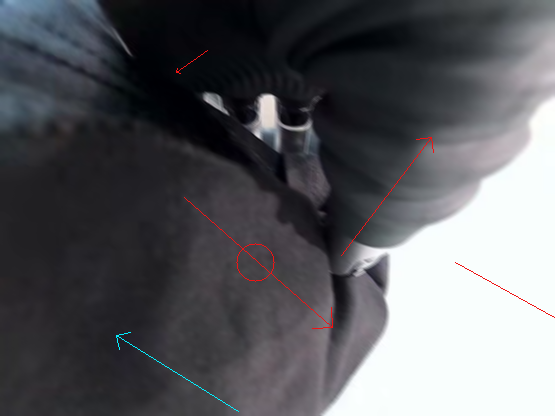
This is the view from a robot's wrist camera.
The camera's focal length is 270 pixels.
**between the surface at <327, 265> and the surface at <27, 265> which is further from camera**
the surface at <327, 265>

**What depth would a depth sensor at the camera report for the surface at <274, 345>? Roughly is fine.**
9 centimeters

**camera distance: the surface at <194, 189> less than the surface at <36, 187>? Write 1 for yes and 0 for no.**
0

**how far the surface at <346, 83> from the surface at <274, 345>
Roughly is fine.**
8 centimeters

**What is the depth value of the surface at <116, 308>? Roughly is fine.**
7 centimeters

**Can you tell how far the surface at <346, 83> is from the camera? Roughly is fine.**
6 centimeters

